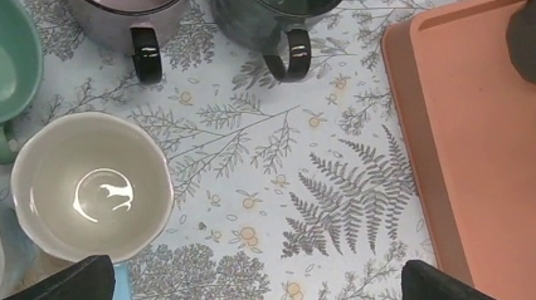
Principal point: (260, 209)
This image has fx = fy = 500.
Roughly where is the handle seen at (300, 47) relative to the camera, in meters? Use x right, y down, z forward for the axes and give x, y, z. (0.026, -0.107, 0.326)
